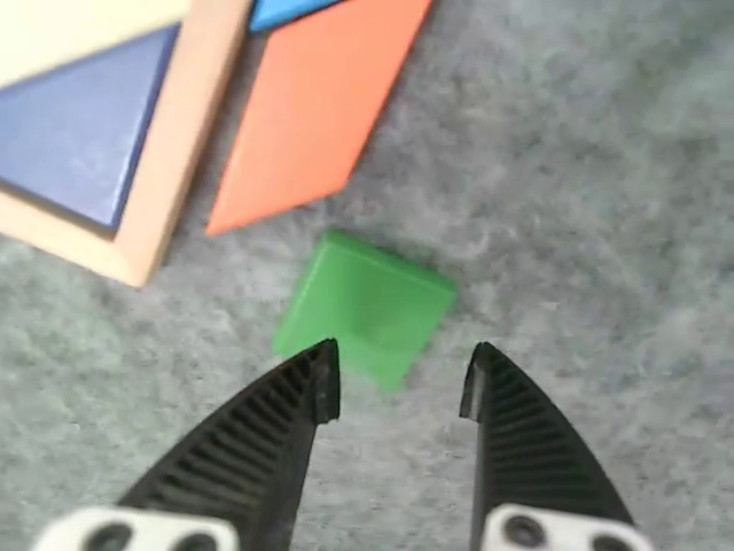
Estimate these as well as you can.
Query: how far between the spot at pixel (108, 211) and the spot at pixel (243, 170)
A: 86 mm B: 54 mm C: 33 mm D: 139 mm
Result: C
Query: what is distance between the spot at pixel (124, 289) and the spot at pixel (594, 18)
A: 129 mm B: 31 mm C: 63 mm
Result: A
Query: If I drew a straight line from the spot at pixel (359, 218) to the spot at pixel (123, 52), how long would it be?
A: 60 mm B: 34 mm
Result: A
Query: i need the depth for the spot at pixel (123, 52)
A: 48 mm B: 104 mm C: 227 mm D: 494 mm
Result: B
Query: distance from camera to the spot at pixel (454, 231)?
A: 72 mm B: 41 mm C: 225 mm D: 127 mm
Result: D
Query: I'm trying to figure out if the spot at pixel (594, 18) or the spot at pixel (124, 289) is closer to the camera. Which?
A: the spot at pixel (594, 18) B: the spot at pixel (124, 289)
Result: A
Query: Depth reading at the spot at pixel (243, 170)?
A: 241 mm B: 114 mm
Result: B
